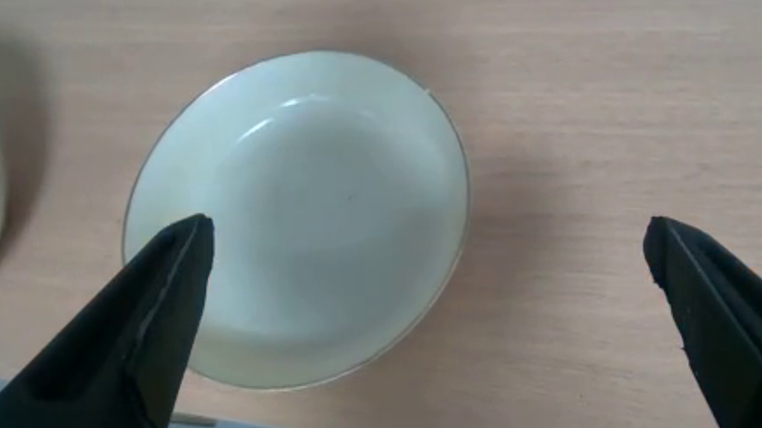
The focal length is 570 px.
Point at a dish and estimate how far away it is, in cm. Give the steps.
Pixel: (296, 220)
Edges: (217, 82), (388, 349)
Size in the image = sqrt((388 - 217)^2 + (349 - 82)^2) = 317 px
Real size ≈ 12.8 cm
Distance = focal length * real size / size in the image = 570 * 12.8 / 317 = 23.0 cm
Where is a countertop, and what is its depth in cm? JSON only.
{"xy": [673, 72], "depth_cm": 22.9}
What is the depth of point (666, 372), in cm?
18.7
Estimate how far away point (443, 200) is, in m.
0.225
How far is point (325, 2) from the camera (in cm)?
27.8
